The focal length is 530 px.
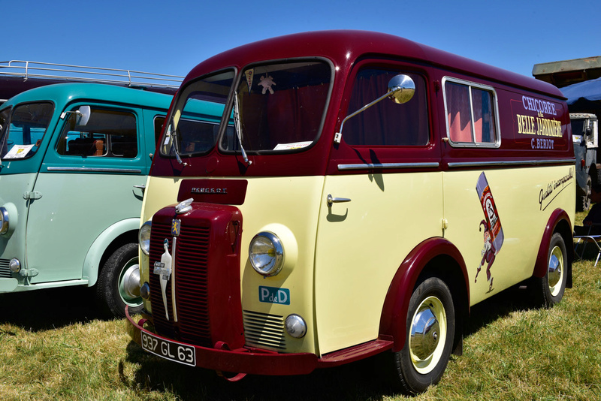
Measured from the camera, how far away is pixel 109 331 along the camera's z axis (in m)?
4.96

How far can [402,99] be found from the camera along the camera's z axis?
310cm

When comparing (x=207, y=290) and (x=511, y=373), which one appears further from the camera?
(x=511, y=373)

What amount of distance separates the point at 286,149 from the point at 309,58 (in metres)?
0.61

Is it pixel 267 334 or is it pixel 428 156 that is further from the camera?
pixel 428 156

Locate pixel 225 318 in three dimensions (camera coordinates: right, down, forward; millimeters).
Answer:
(-439, 690, 3107)

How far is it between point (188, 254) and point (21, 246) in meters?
2.50

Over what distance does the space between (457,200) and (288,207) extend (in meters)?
1.53

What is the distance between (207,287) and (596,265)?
19.5 ft

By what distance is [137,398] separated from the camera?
3537 mm

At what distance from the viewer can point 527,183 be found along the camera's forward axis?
4.91 m

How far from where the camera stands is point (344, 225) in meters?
3.08

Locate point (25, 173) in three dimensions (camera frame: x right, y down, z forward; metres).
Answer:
(-2.58, -0.25, 4.96)

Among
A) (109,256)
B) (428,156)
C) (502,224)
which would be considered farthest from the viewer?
(109,256)

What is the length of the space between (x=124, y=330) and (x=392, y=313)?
2.88m

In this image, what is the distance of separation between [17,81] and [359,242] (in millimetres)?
10651

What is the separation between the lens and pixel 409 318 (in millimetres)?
3400

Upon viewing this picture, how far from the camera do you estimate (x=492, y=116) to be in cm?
453

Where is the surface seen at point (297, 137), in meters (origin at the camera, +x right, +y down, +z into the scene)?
(-0.02, -0.39, 3.27)

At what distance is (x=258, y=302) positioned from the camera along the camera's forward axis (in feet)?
10.2

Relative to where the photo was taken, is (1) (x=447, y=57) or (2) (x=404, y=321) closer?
(2) (x=404, y=321)

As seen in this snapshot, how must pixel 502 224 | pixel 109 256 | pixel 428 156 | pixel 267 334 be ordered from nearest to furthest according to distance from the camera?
pixel 267 334
pixel 428 156
pixel 502 224
pixel 109 256

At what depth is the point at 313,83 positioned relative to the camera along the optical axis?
3342 millimetres
